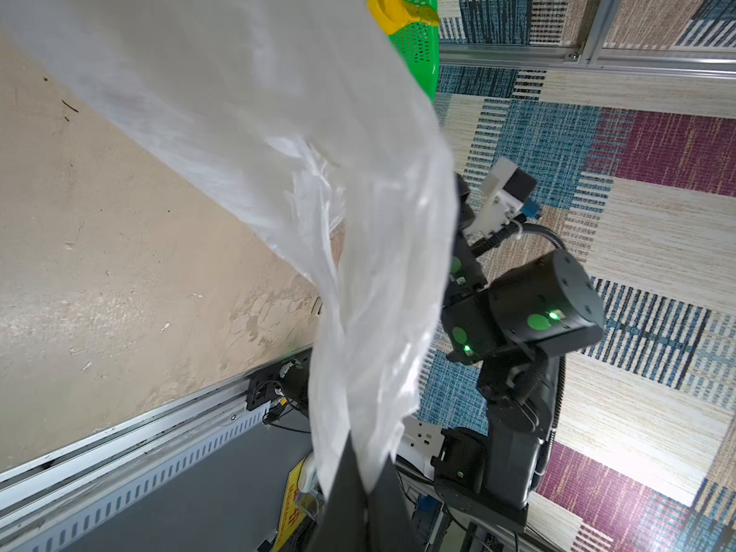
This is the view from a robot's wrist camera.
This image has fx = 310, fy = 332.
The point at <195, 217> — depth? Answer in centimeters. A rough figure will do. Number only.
38

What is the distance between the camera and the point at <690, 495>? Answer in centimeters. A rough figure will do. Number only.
61

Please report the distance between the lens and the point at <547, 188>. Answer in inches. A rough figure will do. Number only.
28

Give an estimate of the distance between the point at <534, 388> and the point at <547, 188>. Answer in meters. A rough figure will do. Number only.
0.58

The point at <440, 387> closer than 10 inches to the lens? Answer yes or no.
no

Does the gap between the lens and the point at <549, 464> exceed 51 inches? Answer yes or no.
no

